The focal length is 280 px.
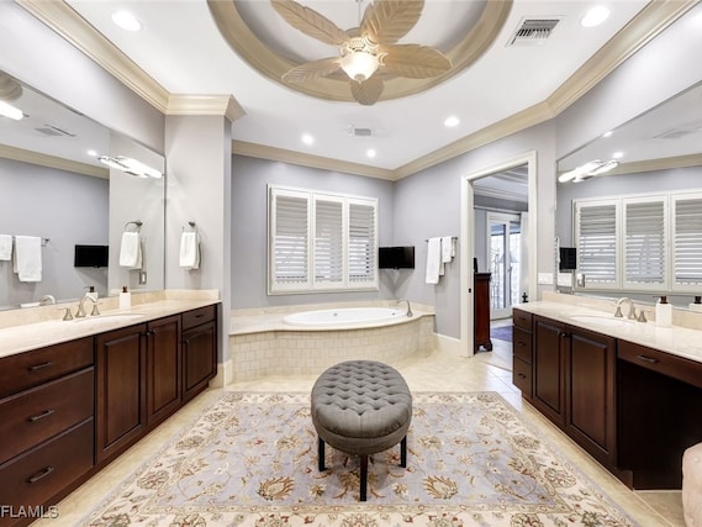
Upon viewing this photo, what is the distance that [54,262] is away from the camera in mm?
2021

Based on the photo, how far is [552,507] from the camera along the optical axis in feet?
4.50

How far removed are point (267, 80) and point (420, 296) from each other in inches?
134

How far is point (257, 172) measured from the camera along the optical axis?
4.01 m

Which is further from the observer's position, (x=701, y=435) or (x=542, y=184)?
(x=542, y=184)

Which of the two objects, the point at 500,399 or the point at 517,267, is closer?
the point at 500,399

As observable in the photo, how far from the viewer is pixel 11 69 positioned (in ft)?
5.80

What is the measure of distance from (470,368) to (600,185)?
2295 mm

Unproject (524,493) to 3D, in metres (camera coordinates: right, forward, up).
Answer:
(0.96, 1.47, -1.25)

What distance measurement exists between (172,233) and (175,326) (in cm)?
109

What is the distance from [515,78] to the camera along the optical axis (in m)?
2.39

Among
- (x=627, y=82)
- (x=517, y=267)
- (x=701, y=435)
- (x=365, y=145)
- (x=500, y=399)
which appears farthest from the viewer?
(x=517, y=267)

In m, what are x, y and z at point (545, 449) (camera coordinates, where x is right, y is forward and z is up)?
(1.32, 1.81, -1.26)

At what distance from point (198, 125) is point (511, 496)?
391 centimetres

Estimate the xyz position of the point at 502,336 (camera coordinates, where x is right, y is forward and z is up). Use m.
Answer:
(2.69, 4.75, -1.28)

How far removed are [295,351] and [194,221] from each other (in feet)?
5.79

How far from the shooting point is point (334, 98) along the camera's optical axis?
280cm

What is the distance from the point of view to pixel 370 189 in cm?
480

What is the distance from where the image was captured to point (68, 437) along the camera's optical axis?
1560 mm

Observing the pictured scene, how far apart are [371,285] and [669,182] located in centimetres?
360

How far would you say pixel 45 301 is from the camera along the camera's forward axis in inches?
77.9

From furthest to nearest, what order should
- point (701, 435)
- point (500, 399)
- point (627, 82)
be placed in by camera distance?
point (500, 399), point (627, 82), point (701, 435)

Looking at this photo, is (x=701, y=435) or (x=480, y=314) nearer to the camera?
(x=701, y=435)
